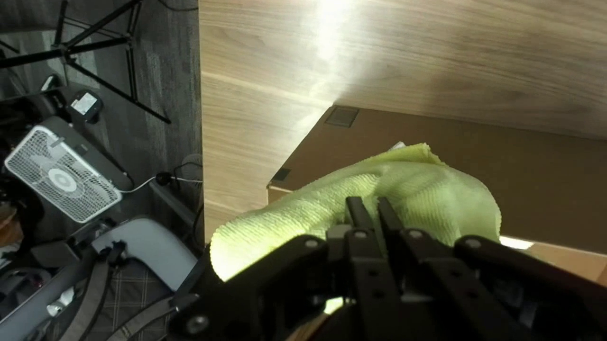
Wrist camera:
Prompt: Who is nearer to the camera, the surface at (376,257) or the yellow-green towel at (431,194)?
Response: the surface at (376,257)

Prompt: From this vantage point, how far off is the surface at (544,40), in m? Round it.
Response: 0.44 meters

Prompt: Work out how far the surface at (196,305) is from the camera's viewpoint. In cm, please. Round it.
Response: 9 centimeters

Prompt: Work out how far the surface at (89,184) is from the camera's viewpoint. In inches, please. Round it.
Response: 74 inches

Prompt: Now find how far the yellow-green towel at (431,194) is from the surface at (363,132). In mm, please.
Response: 304 millimeters

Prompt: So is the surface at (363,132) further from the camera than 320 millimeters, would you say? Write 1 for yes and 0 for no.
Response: 1

